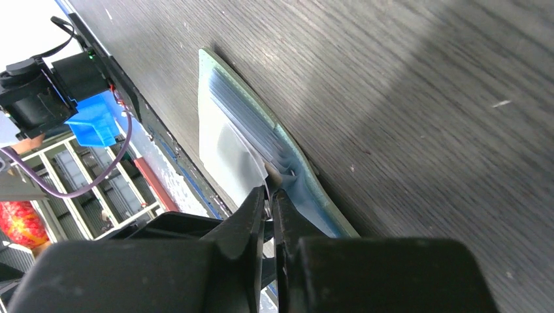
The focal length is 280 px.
* **the point at (31, 77) or the point at (215, 287) nearer camera:** the point at (215, 287)
* **farther from lens, the point at (117, 205) or the point at (298, 159):** the point at (117, 205)
* **Euclidean the point at (259, 106)–the point at (110, 216):** 4.214 m
